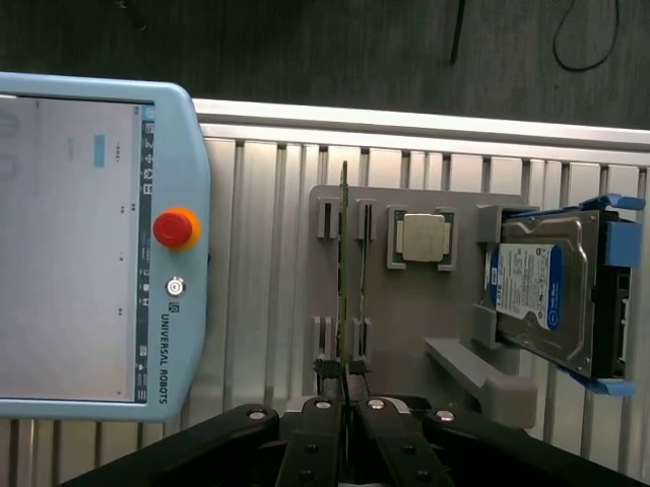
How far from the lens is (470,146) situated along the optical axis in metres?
0.389

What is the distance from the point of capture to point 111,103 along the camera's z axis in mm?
337

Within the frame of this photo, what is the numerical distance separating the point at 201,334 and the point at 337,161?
20.2 cm

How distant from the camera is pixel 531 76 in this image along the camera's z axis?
4.139 feet

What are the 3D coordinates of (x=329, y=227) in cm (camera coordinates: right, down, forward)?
(0.5, -1.9, 36.4)

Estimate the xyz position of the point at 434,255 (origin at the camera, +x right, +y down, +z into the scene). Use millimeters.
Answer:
(101, 6, 366)

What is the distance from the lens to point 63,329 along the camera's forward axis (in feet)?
1.142

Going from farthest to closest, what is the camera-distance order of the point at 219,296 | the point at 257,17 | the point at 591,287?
the point at 257,17, the point at 219,296, the point at 591,287

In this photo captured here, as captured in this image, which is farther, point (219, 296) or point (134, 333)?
point (219, 296)

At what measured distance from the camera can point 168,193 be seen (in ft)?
1.109

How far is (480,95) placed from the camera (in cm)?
125.1

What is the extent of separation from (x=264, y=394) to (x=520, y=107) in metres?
1.254

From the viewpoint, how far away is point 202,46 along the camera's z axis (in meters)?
1.207

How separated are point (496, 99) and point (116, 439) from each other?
4.327ft

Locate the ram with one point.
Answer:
[343, 253]

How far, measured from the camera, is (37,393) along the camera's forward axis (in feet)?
1.143

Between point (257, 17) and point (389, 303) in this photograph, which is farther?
point (257, 17)

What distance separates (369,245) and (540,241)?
0.476ft
